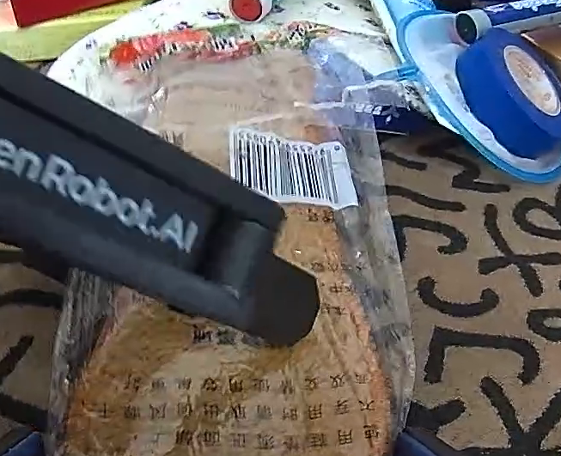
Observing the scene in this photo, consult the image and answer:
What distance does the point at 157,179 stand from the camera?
0.270 feet

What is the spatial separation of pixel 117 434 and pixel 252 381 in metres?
0.026

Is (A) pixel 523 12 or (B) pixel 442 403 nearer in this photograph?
(B) pixel 442 403

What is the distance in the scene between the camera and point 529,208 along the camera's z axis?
9.50 inches

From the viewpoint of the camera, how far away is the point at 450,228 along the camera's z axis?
0.229m

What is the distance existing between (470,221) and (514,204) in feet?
0.079

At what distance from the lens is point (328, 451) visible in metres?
0.108

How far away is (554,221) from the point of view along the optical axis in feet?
0.773

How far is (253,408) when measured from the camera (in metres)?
0.108

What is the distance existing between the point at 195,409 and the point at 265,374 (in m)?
0.014

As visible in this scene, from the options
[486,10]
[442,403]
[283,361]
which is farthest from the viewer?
[486,10]

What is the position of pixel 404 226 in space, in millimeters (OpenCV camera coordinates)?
(44, -1, 226)

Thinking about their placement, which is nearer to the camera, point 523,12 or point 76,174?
point 76,174

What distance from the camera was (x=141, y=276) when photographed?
0.269 feet

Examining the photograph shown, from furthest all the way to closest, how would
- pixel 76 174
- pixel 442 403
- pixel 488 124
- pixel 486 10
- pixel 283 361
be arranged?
pixel 486 10, pixel 488 124, pixel 442 403, pixel 283 361, pixel 76 174

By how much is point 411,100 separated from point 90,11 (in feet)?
0.565

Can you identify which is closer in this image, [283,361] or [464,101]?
[283,361]

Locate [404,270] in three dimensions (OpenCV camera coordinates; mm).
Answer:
(41, 14, 211)

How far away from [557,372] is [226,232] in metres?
0.135

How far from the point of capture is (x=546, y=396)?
17.3cm

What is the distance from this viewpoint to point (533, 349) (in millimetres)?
186

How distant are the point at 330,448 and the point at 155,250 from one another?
50mm

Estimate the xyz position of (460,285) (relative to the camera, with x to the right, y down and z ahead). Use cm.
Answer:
(5.9, 1.8, 20.7)
